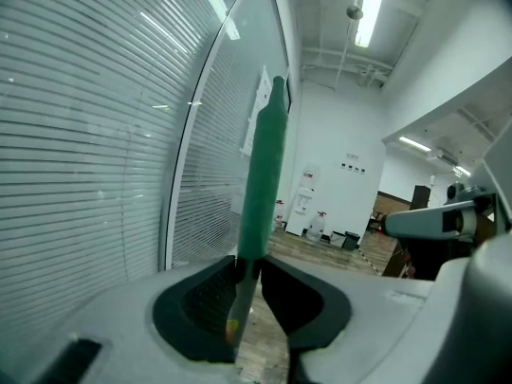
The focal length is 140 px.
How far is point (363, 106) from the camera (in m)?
2.21
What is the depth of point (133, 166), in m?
0.35
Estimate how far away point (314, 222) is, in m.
2.48
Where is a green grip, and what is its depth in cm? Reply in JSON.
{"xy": [271, 124], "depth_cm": 8.2}
